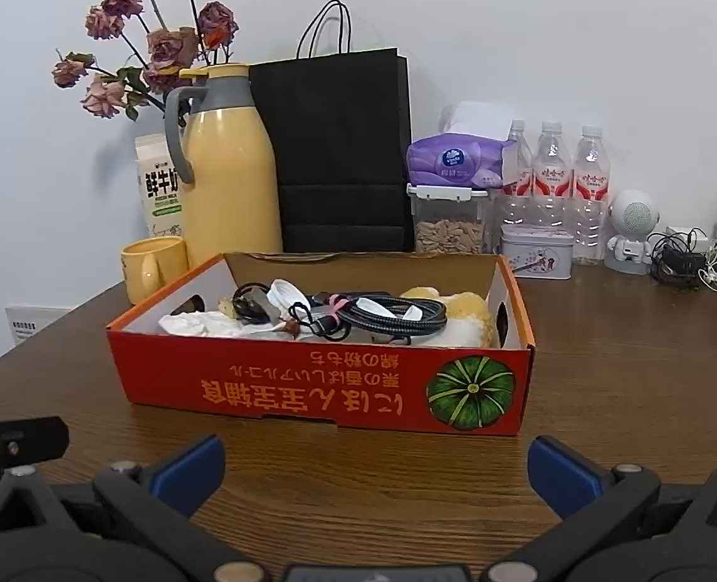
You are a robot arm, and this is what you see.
Find the distance between point (24, 62) and the camera.
(A) 86.4 centimetres (B) 9.1 centimetres (C) 40.8 centimetres (D) 19.3 centimetres
(A)
Depth estimate for point (403, 247), please.
(A) 68.6 centimetres (B) 8.1 centimetres (C) 16.5 centimetres (D) 33.6 centimetres
(A)
What distance separates point (650, 18) from the camera?
(A) 29.8 centimetres (B) 56.0 centimetres
(B)
So which is further, point (502, 159) or point (546, 169)?
(A) point (546, 169) (B) point (502, 159)
(A)
is point (638, 150) further away than 30 centimetres from cam
(A) No (B) Yes
(B)
